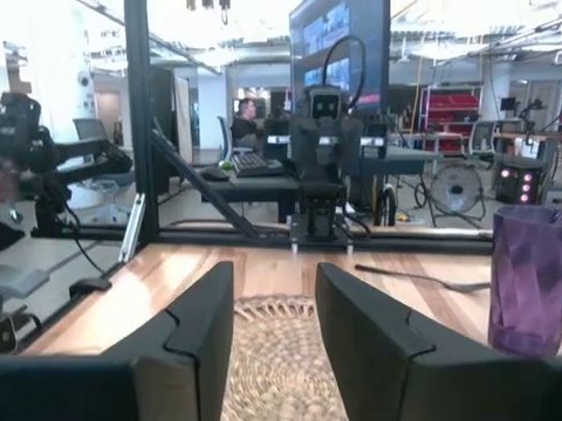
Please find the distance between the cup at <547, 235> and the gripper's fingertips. 37.4 cm
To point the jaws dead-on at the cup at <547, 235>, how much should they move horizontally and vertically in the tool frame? right by 28.0 cm, then down by 8.9 cm
